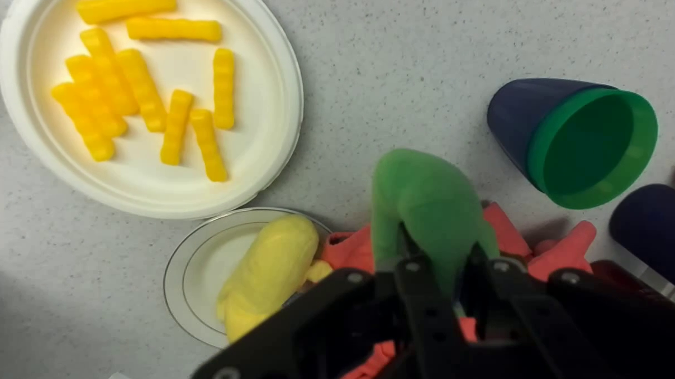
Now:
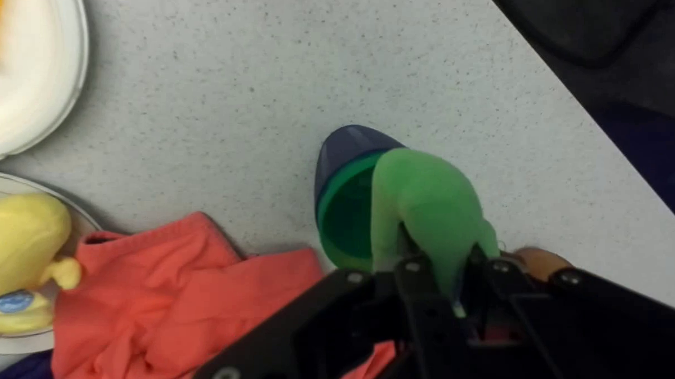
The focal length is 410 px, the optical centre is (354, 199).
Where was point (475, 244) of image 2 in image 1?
on the gripper
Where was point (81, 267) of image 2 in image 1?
[329, 264]
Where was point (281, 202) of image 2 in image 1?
[459, 170]
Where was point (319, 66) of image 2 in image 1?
[475, 38]
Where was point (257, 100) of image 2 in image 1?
[428, 86]
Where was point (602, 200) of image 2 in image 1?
out of view
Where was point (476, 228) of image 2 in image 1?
on the gripper
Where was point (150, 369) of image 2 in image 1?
hidden
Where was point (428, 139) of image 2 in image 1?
[583, 71]
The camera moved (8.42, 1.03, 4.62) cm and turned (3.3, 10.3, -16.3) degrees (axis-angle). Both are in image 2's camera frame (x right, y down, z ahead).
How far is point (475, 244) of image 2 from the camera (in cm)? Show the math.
Same point in image 1: it moves with the camera, so can't triangulate
Depth by eye ≈ 14.5 cm
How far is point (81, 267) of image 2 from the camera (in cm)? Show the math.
Same point in image 1: (329, 264)
Lens distortion: small
With the camera's turn undone = (329, 264) rotated by (-3.3, -10.3, 16.3) degrees = (232, 270)
Shift in x = 232 − 81 = 151 px
Pixels from centre = 232 − 354 = -122 px
Depth = (focal length × move right − pixels from centre × move ahead) / shift = (410 × 8.42 − (-122) × 4.62) / 151 = (3452.2 − (-563.64)) / 151 = 4015.84 / 151 = 26.6 cm
